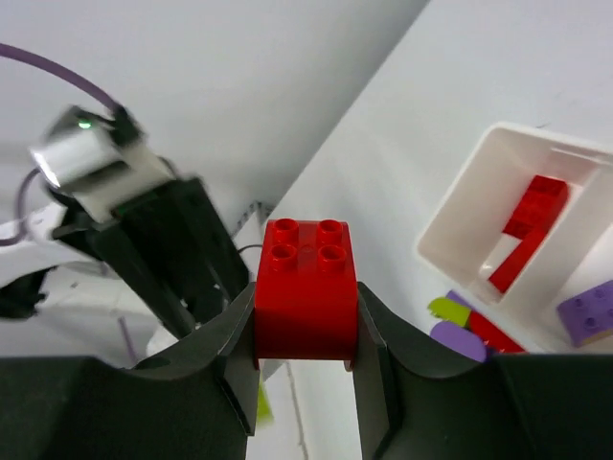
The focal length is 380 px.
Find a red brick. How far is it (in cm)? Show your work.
Location: (305, 298)
Edge pixels: (256, 289), (357, 289)
Apparent span = 357 - 256 = 101 px
Real span ≈ 3.1 cm
Distance from the camera = focal length × real span / apparent span = 380 × 3.1 / 101 = 11.7 cm
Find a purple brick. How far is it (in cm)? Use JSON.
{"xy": [586, 310], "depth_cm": 28.9}
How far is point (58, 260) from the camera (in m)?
0.407
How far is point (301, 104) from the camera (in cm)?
79.5
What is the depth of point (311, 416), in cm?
52.8
